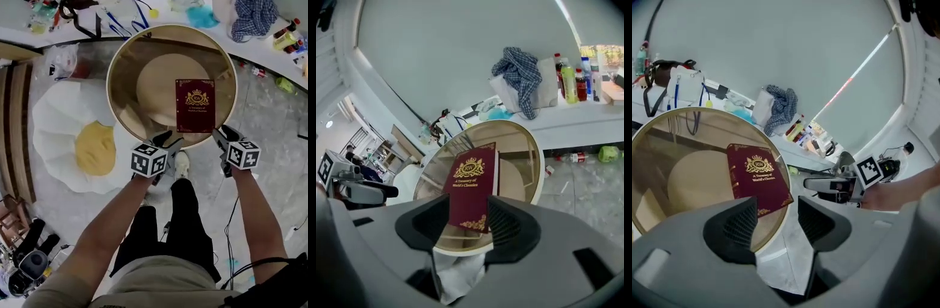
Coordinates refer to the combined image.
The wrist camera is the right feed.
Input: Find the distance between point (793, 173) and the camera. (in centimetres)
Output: ~112.9 cm
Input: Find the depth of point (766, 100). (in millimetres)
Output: ~557 mm
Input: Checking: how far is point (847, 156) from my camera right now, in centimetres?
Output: ~120.8 cm
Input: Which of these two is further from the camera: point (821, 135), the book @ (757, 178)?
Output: Point (821, 135)
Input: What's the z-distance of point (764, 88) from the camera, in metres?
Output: ~0.574 m
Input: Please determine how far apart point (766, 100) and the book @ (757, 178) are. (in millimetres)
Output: ~542 mm
